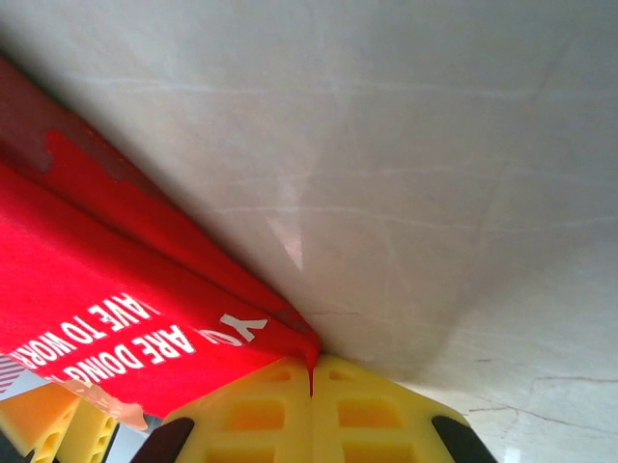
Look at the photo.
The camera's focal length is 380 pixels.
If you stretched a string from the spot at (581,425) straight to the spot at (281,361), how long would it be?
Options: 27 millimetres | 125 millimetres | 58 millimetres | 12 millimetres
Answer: 58 millimetres
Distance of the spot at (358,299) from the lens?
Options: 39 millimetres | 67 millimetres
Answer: 67 millimetres
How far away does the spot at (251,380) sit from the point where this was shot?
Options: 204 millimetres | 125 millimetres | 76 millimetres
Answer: 76 millimetres
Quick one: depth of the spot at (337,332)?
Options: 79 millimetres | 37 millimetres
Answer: 79 millimetres
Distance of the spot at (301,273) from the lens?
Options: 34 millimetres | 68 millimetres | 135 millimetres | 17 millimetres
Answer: 68 millimetres
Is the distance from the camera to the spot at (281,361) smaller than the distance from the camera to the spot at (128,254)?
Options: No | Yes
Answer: No
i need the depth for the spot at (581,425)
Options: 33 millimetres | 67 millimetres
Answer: 67 millimetres
